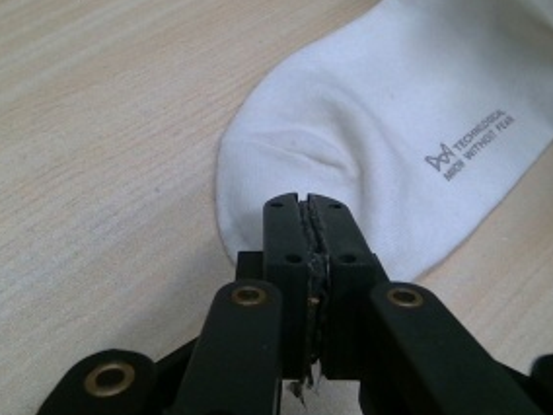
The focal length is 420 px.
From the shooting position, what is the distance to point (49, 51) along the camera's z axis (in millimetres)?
129

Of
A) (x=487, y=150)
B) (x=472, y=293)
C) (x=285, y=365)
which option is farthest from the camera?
(x=487, y=150)

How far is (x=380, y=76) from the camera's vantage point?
13.7 cm

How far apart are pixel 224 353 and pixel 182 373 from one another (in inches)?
0.54

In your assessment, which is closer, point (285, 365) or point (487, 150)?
point (285, 365)

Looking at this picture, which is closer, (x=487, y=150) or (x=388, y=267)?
(x=388, y=267)

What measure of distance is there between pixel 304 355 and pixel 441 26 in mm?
139

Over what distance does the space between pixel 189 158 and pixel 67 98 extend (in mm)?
41

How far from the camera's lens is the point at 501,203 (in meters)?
0.137

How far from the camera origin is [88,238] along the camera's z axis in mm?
107

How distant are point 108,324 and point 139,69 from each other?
0.260 feet

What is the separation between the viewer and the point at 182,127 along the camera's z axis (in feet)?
0.416

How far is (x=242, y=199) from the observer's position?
4.28 inches

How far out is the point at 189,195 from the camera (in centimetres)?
11.8

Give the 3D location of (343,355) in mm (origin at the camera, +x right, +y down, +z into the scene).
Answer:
(12, 26, 74)

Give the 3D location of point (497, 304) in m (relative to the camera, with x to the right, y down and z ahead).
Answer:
(0.063, 0.028, 0.121)

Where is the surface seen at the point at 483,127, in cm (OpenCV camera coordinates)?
(7.0, -2.7, 14.3)

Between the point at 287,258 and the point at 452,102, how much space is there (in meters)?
0.099

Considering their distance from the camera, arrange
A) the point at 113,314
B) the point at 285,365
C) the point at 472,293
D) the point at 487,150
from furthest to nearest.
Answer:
1. the point at 487,150
2. the point at 472,293
3. the point at 113,314
4. the point at 285,365

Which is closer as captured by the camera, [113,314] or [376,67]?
[113,314]

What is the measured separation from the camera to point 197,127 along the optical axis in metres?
0.128

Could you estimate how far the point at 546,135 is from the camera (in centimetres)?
15.2

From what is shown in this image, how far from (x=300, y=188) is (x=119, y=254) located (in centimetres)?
4.9
